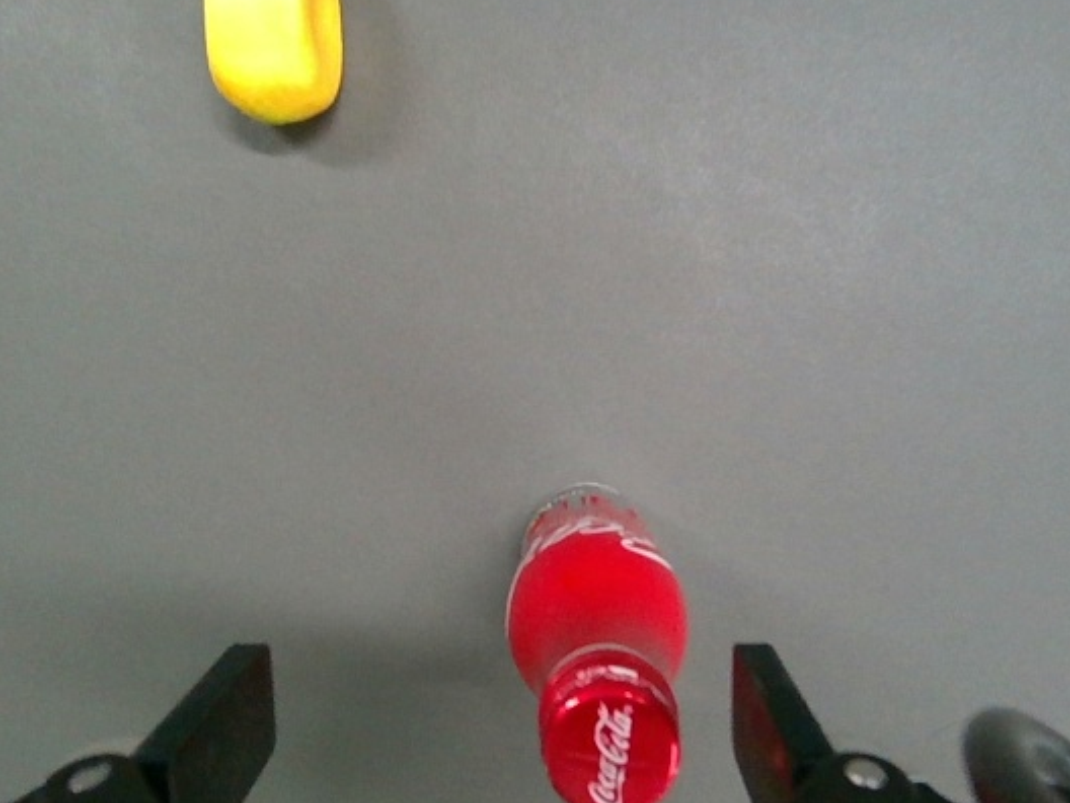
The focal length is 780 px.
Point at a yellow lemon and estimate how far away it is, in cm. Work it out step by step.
Position in the image: (274, 39)
Endpoints: (204, 15), (340, 10)
Apparent size = √((340 - 204)² + (15 - 10)²) = 136 px
Physical size ≈ 5.2 cm
Depth = focal length × physical size / apparent size = 780 × 5.2 / 136 = 29.8 cm
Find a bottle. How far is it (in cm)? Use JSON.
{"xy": [594, 607], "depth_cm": 19.2}
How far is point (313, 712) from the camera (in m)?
0.33
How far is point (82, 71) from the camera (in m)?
0.33
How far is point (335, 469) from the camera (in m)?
0.33
